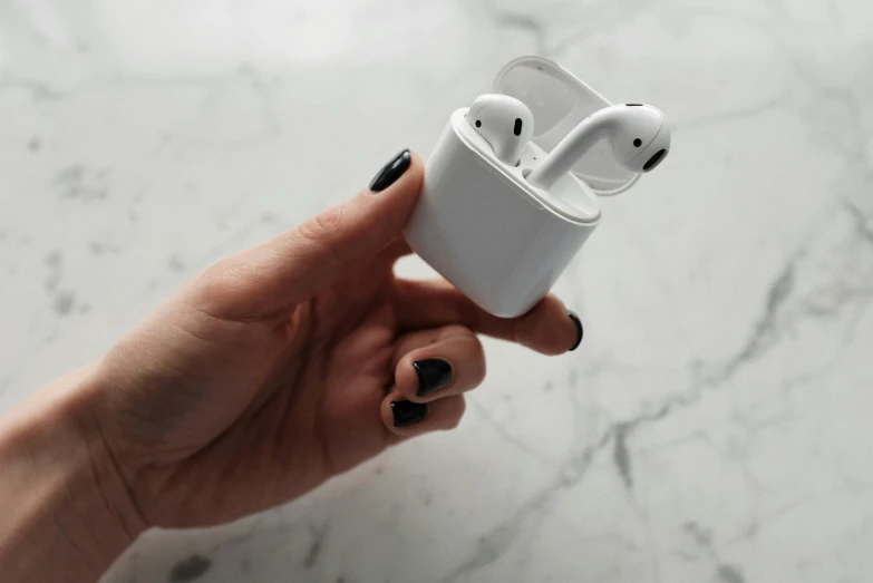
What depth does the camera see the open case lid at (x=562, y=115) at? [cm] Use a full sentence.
The open case lid at (x=562, y=115) has a depth from the camera of 30 cm.

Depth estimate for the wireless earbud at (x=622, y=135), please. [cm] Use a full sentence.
Seen from the camera, the wireless earbud at (x=622, y=135) lies at a depth of 27 cm.

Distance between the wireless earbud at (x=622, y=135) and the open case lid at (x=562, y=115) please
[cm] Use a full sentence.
The distance from the wireless earbud at (x=622, y=135) to the open case lid at (x=562, y=115) is 3 cm.

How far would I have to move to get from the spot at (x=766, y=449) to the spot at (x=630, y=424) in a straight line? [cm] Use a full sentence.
In the real scene, the spot at (x=766, y=449) and the spot at (x=630, y=424) are separated by 4 cm, point to point.

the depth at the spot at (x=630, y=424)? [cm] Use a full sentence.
Relative to the camera, the spot at (x=630, y=424) sits at a depth of 35 cm.

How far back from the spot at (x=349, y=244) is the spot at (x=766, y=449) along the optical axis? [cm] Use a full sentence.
Relative to the spot at (x=349, y=244), the spot at (x=766, y=449) is further back by 6 cm.

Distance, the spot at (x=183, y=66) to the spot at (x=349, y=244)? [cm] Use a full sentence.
The spot at (x=183, y=66) and the spot at (x=349, y=244) are 12 cm apart.

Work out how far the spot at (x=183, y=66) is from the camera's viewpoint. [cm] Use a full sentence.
The range from the camera to the spot at (x=183, y=66) is 37 cm.

